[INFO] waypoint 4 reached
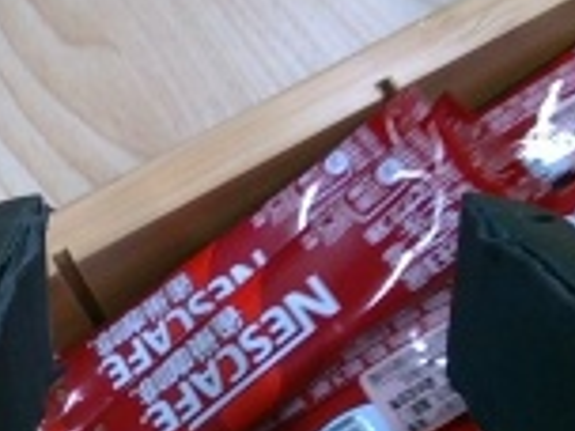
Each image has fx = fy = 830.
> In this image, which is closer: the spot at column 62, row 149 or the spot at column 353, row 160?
The spot at column 353, row 160
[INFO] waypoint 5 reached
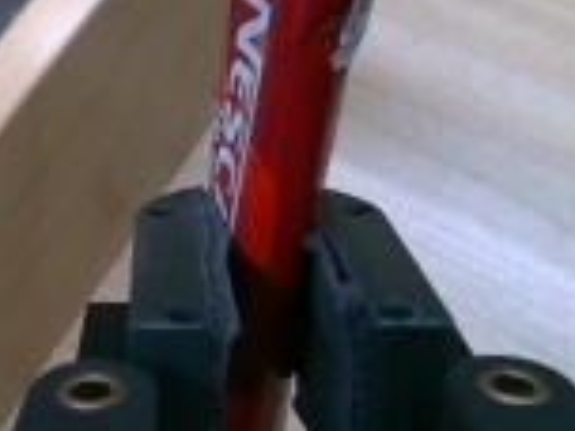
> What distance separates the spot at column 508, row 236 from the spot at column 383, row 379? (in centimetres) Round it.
13 cm
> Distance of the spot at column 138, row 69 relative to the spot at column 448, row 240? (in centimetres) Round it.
8 cm
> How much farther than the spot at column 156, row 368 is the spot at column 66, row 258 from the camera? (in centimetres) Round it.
10 cm
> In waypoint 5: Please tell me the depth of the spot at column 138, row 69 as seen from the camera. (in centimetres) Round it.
17 cm
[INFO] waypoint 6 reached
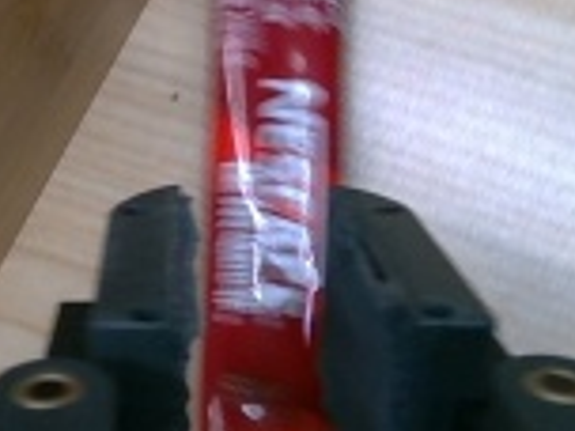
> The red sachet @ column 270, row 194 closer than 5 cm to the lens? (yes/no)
No
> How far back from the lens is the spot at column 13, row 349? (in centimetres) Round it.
14 cm
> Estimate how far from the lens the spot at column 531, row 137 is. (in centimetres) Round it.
14 cm
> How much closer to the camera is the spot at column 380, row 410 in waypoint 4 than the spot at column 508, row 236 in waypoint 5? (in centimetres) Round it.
6 cm
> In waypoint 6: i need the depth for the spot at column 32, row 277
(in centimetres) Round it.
14 cm
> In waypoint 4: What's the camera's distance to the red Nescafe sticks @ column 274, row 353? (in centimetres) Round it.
14 cm
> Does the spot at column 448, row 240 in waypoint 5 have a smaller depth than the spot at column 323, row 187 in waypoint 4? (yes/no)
No
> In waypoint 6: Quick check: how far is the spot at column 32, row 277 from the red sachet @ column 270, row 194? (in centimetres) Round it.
6 cm
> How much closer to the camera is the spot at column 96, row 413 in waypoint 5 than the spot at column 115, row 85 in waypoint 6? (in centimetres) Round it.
9 cm
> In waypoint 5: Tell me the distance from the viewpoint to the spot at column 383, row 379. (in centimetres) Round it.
8 cm
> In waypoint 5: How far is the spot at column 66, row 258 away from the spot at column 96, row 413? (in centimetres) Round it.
12 cm
